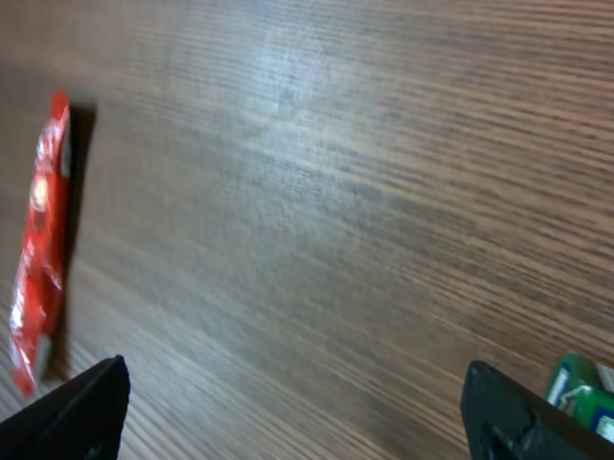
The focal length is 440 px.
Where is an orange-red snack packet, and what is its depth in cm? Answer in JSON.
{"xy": [38, 290], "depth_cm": 21.5}
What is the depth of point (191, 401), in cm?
18.2
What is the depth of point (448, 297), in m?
0.14
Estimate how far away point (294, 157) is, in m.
0.17
